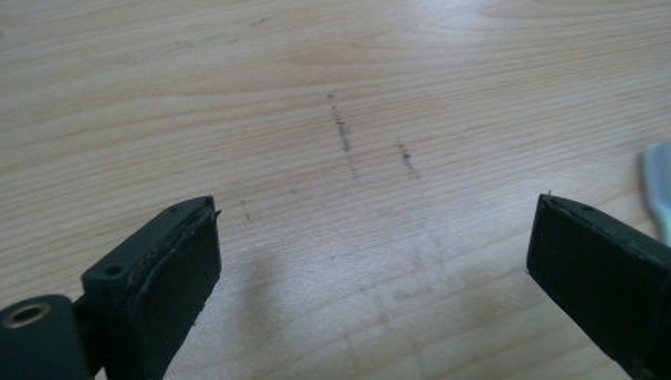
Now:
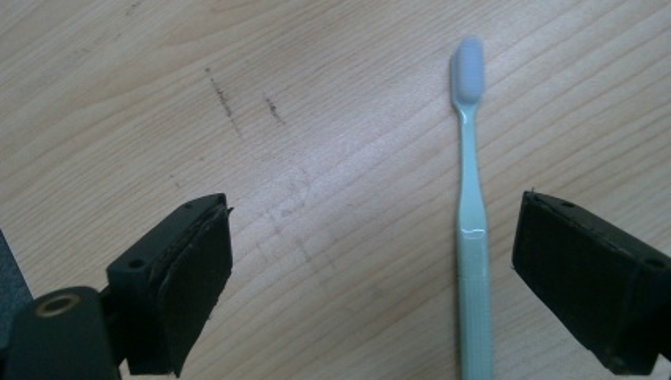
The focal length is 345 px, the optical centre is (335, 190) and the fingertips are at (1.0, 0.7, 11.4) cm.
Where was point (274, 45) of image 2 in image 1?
[418, 92]
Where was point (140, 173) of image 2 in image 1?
[199, 188]
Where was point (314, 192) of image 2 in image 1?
[448, 276]
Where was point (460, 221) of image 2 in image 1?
out of view
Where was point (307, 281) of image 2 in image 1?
out of view
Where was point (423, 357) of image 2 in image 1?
out of view
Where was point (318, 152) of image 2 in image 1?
[461, 224]
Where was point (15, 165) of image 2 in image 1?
[32, 136]
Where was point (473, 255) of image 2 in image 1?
out of view
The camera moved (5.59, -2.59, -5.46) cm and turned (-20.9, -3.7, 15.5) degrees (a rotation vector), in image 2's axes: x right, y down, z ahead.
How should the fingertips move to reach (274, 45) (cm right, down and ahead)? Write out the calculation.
In image 1: (418, 92)
Lens distortion: small
Corrected for the turn = (418, 92) rotated by (20.9, 3.7, -15.5) degrees = (407, -99)
Shift in y = -99 − 45 = -144 px
Pixels from centre = -99 − 190 = -289 px
Depth = (focal length × move down − pixels from centre × move ahead) / shift = (345 × (-2.59) − (-289) × (-5.46)) / (-144) = (-893.55 − 1577.94) / (-144) = -2471.49 / (-144) = 17.2 cm
Right of the camera = (x − centre x) × depth / focal length = (274 − 335) × 17.2 / 345 = -3.0 cm
Down from the camera = (y − centre y) × depth / focal length = (45 − 190) × 17.2 / 345 = -7.2 cm
From the fingertips = (right, down, depth) − fingertips = (-3.0, -7.2, 17.2) − (1.0, 0.7, 11.4) = (-4.0, -7.9, 5.8) cm
If I closed now, would that point be between the fingertips? no
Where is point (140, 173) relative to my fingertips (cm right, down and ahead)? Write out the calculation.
In image 1: (199, 188)
Lens distortion: small
Corrected for the turn = (199, 188) rotated by (20.9, 3.7, -15.5) degrees = (205, 95)
Shift in y = 95 − 173 = -78 px
Pixels from centre = 95 − 190 = -95 px
Depth = (focal length × move down − pixels from centre × move ahead) / shift = (345 × (-2.59) − (-95) × (-5.46)) / (-78) = (-893.55 − 518.7) / (-78) = -1412.25 / (-78) = 18.1 cm
Right of the camera ≈ -10.4 cm
Down from the camera ≈ -0.9 cm
From the fingertips = (right, down, depth) − fingertips = (-10.4, -0.9, 18.1) − (1.0, 0.7, 11.4) = (-11.4, -1.6, 6.7) cm
If I closed now, would that point be between the fingertips? no
